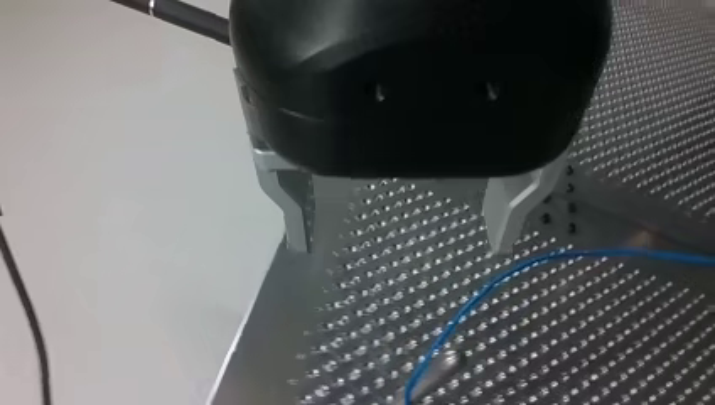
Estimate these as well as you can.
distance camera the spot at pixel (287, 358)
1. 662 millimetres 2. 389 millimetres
2. 389 millimetres
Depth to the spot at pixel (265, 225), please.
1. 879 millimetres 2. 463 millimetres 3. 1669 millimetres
2. 463 millimetres
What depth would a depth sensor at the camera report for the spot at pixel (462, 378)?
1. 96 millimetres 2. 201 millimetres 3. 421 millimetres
3. 421 millimetres
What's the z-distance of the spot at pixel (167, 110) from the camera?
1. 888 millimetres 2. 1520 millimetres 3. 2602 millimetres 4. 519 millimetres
4. 519 millimetres
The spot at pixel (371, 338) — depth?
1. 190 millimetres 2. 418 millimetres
2. 418 millimetres
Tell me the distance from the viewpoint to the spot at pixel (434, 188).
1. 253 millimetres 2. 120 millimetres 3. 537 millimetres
3. 537 millimetres
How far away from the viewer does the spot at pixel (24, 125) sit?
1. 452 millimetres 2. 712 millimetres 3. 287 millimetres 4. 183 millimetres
1. 452 millimetres
